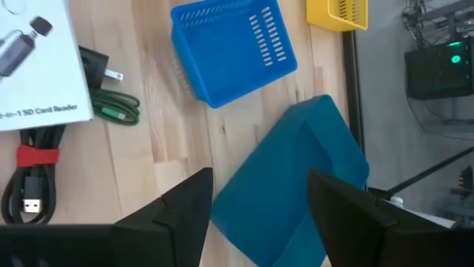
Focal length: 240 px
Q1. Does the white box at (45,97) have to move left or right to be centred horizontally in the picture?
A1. right

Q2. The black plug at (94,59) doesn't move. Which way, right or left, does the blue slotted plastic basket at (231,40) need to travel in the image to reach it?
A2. left

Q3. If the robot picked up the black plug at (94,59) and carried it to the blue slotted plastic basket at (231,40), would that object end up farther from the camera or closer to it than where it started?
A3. farther

